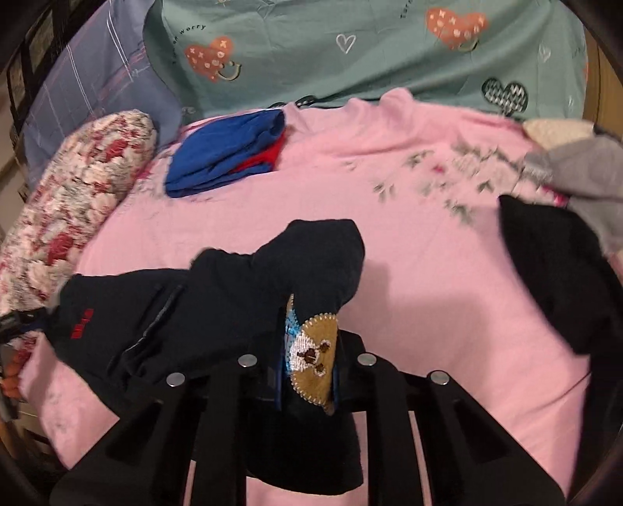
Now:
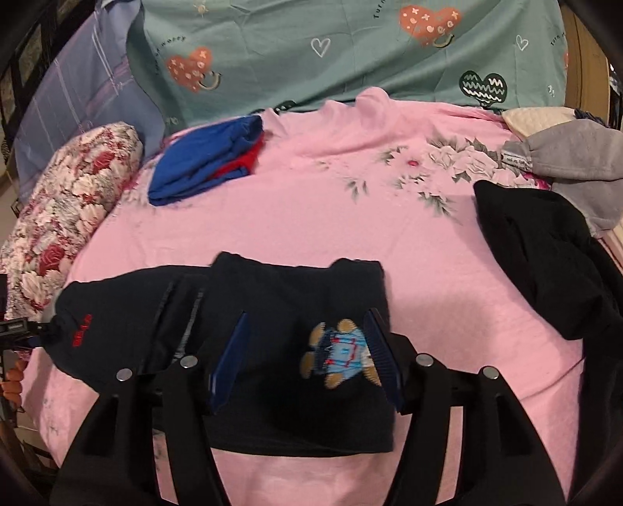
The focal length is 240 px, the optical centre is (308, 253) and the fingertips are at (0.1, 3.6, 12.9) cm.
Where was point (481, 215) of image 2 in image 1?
[504, 227]
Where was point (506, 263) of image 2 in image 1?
[527, 276]
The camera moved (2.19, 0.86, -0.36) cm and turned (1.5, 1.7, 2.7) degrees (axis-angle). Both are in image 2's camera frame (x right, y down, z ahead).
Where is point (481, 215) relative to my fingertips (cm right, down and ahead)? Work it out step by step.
In image 1: (504, 227)
Lens distortion: too large to triangulate
Depth ≈ 21.2 cm
Right of the camera ≈ 19.1 cm
Down from the camera ≈ -4.2 cm
Offset = (right, down, depth) - fingertips = (19.1, -4.2, 21.2) - (0.1, 3.6, 12.9) = (19.0, -7.8, 8.3) cm
Is that point where the fingertips would close? no
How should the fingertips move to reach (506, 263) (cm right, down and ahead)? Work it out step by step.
In image 1: (527, 276)
Lens distortion: too large to triangulate
Depth ≈ 17.3 cm
Right of the camera ≈ 19.2 cm
Down from the camera ≈ 1.0 cm
Offset = (right, down, depth) - fingertips = (19.2, 1.0, 17.3) - (0.1, 3.6, 12.9) = (19.1, -2.6, 4.4) cm
Is that point where the fingertips would close? no
